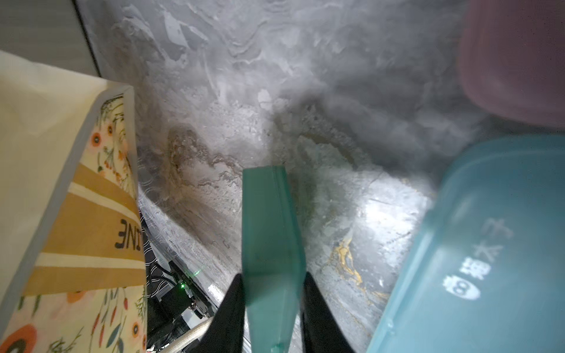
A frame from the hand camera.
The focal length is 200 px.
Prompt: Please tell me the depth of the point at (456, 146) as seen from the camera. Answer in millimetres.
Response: about 79 millimetres

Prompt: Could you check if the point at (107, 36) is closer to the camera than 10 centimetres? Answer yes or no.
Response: no

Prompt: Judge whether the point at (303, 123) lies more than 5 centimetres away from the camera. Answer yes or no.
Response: yes

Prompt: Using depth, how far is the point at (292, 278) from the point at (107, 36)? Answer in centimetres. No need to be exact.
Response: about 35 centimetres

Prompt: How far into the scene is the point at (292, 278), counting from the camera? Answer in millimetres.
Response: about 79 millimetres

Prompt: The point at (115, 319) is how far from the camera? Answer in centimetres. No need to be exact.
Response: about 18 centimetres

